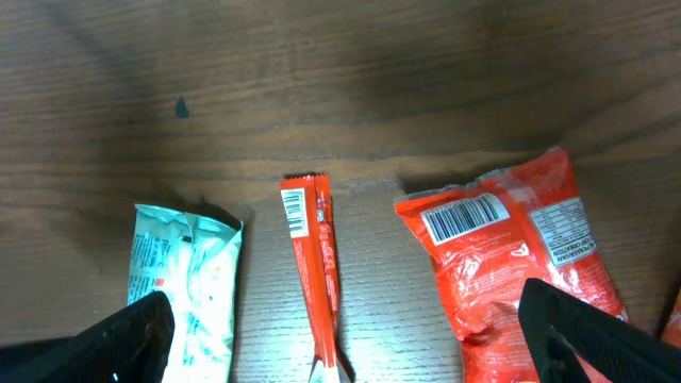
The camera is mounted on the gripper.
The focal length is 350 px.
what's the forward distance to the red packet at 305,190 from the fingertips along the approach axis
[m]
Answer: 0.141
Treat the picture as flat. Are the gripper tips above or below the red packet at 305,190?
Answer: below
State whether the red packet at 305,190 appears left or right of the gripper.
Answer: left
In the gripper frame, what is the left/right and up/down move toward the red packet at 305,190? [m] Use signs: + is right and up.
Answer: (-0.022, -0.027)
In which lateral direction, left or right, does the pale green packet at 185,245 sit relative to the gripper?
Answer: left
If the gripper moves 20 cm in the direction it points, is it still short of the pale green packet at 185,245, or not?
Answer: no
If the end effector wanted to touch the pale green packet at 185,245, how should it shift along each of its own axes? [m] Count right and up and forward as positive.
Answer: (-0.103, -0.059, 0.122)
